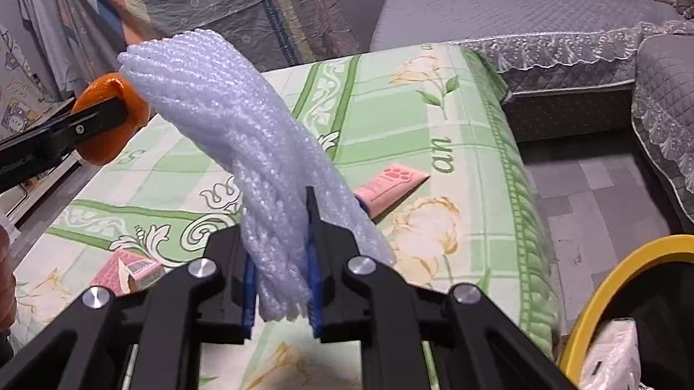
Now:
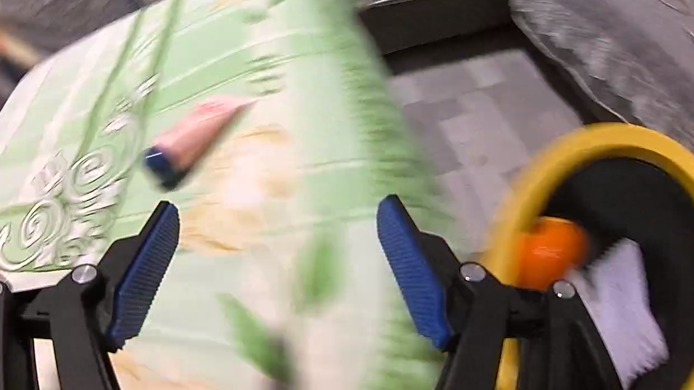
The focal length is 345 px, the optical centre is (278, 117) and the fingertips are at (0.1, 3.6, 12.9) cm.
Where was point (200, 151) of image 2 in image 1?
[389, 208]
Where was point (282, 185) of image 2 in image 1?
[450, 245]
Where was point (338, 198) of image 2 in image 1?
[493, 261]
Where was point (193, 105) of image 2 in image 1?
[379, 168]
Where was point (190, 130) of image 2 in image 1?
[382, 190]
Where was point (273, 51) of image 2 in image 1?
[447, 136]
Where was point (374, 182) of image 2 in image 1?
[519, 254]
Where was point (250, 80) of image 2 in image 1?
[428, 157]
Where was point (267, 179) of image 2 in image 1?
[439, 239]
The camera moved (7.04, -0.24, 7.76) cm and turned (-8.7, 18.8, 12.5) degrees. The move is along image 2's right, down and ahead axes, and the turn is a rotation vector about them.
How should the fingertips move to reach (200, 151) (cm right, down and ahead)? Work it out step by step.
Same point in image 1: (389, 208)
Lens distortion: too large to triangulate
Estimated depth ~ 26.8 cm
Right of the camera ~ -6.2 cm
Down from the camera ~ 2.7 cm
Offset = (right, down, depth) - fingertips = (-6.2, 2.7, 26.8) - (0.1, 3.6, 12.9) = (-6.3, -0.9, 13.9) cm
Between the fingers? no
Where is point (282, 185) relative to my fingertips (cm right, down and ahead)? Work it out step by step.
Same point in image 1: (450, 245)
Lens distortion: too large to triangulate
Estimated depth ~ 22.3 cm
Right of the camera = (x - centre x) * depth / focal length = (282 - 278) * 22.3 / 345 = 0.3 cm
Down from the camera = (y - centre y) * depth / focal length = (185 - 117) * 22.3 / 345 = 4.4 cm
Offset = (right, down, depth) - fingertips = (0.3, 4.4, 22.3) - (0.1, 3.6, 12.9) = (0.2, 0.8, 9.4) cm
Between the fingers? no
